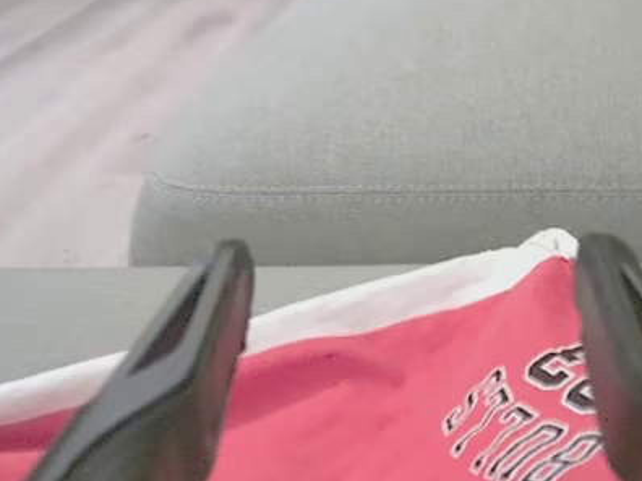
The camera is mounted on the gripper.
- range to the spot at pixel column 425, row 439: 9.0 in.
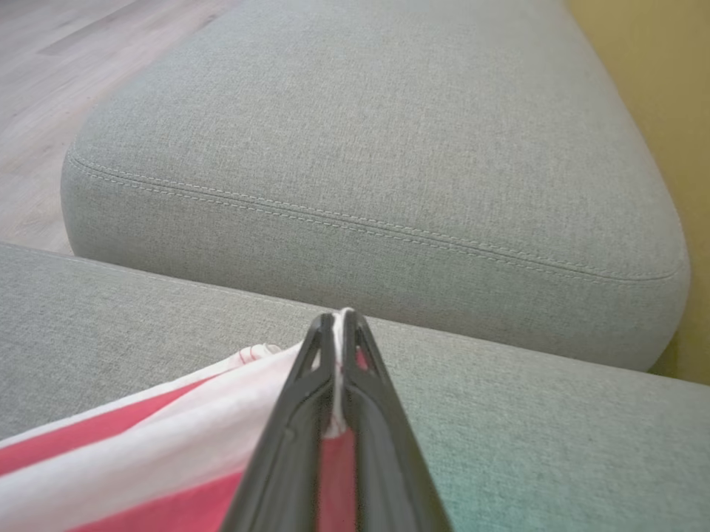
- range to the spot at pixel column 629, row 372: 7.6 in.
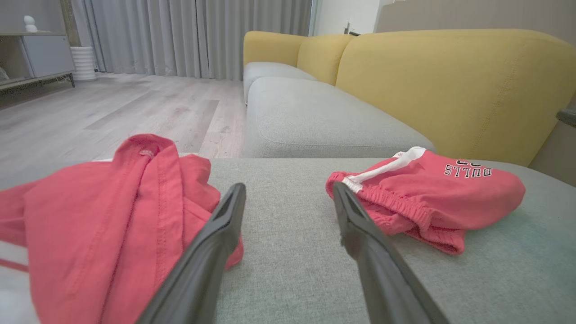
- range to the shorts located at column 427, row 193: 8.6 in.
